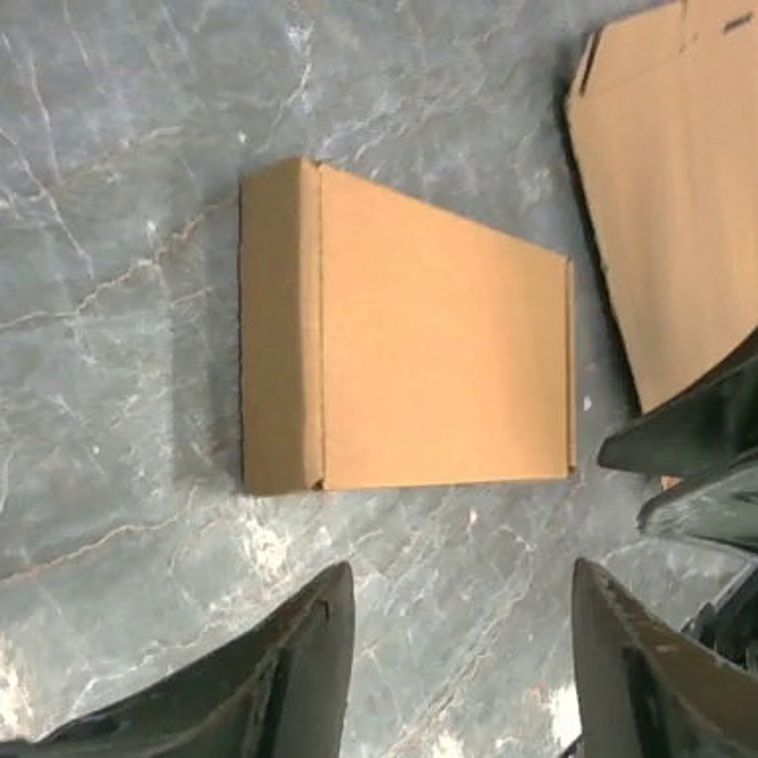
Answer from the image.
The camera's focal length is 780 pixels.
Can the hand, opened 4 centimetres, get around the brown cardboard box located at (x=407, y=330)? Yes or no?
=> No.
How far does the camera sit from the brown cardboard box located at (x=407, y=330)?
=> 21.9 centimetres.
